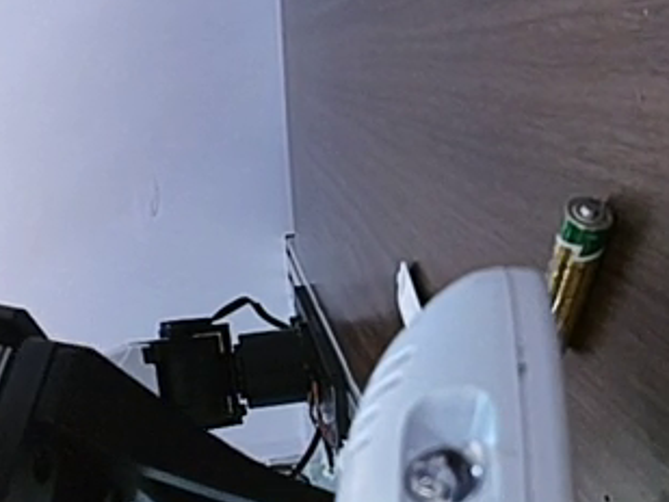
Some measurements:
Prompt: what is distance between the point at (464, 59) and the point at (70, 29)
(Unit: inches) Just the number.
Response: 22.8

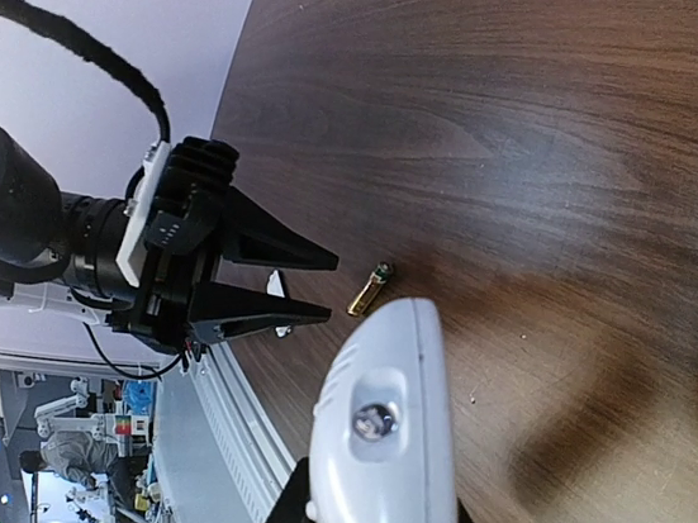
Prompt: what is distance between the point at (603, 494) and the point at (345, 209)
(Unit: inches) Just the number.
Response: 9.6

